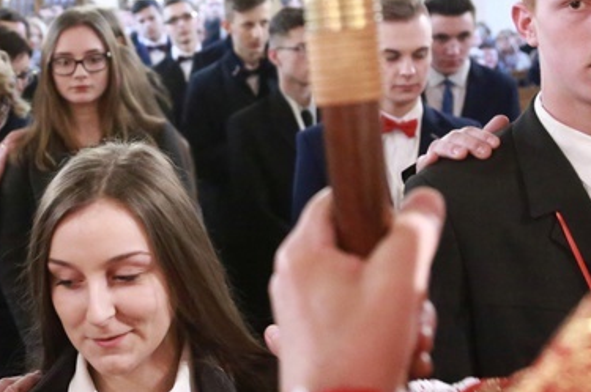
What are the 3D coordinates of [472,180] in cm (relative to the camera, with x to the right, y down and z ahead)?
(30, -3, 173)

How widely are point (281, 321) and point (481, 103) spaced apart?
3.67 metres

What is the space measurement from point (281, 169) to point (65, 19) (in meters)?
1.02

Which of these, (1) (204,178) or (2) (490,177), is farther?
(1) (204,178)

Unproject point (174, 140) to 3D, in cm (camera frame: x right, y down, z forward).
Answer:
(-41, -19, 332)

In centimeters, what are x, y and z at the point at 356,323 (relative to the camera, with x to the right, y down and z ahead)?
(5, 10, 75)

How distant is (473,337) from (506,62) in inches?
361

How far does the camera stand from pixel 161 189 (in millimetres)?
1948

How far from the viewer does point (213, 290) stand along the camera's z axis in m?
1.85

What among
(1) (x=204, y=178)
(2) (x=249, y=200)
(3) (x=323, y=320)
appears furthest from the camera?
(1) (x=204, y=178)

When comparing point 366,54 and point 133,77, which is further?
point 133,77

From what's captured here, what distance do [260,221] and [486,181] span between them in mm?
2092

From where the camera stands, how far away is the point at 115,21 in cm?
416

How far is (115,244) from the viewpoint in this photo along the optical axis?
177 cm

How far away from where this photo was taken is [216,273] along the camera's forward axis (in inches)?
75.9

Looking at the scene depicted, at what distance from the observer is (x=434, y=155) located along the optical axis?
5.88ft

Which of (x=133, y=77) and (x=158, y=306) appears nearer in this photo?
(x=158, y=306)

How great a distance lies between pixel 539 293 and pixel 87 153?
37.1 inches

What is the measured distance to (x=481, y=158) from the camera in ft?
5.75

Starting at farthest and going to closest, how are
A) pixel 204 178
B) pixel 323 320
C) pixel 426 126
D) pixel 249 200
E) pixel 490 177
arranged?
pixel 204 178, pixel 249 200, pixel 426 126, pixel 490 177, pixel 323 320

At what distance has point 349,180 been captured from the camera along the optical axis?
789 millimetres

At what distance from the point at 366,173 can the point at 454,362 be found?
94cm

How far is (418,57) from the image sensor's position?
310cm
